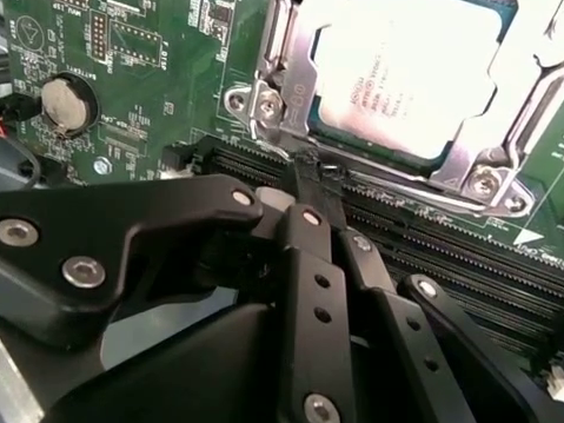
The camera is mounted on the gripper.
### Estimate how far from the lens the pale silver square cpu at (406, 66) is.
127 mm

### Given the point at (267, 15) and the point at (398, 275), return the one farther from the camera.
The point at (398, 275)

### Need to know how much deeper the green motherboard at (134, 41) is than the point at (489, 365).
61 mm

### From the camera's point of view, is the point at (130, 302) more than 170 mm away? Write 1 for yes and 0 for no.
0

### The point at (157, 74) vs the point at (437, 90): is the first one farther from the camera? Write 1 for yes and 0 for no.
1

